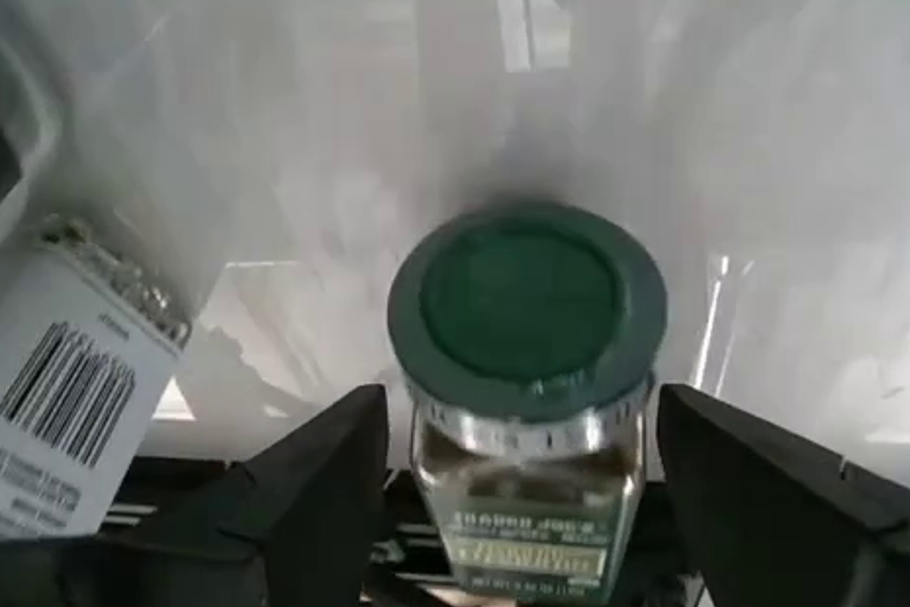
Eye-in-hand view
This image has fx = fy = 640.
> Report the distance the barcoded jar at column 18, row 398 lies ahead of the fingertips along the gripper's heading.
0.9 centimeters.
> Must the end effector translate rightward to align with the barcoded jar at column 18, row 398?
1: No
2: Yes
1
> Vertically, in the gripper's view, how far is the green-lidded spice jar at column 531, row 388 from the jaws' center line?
1.2 centimeters up.
